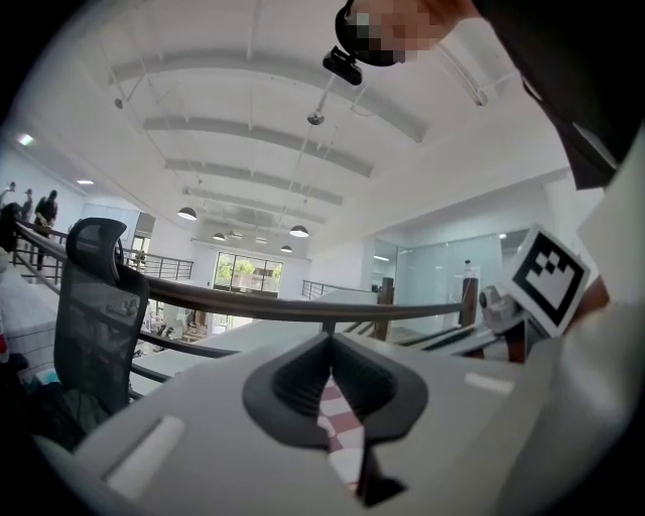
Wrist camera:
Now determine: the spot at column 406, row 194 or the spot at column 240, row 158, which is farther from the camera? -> the spot at column 240, row 158
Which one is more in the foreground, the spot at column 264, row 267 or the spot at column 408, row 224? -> the spot at column 408, row 224
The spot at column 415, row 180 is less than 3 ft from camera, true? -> no
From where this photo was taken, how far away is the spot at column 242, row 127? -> 7 ft
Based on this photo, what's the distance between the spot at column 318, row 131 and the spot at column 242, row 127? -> 5 ft
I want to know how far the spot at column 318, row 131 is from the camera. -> 8 ft
